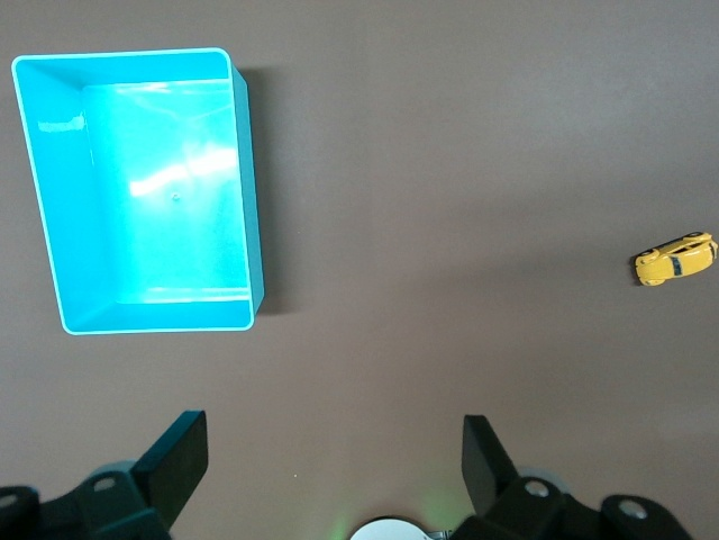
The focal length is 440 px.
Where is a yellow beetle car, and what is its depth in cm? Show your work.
Position in the image: (690, 253)
Endpoints: (670, 242), (683, 276)
Size in pixels = √((683 - 670)² + (276 - 242)²) = 36 px
Actual size ≈ 4.9 cm
Distance from the camera = focal length · actual size / size in pixels = 440 · 4.9 / 36 = 59.9 cm
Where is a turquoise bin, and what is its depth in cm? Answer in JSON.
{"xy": [138, 137], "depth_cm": 58.5}
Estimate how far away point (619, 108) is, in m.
0.569
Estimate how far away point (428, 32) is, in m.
0.551
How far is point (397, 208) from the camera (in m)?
0.600
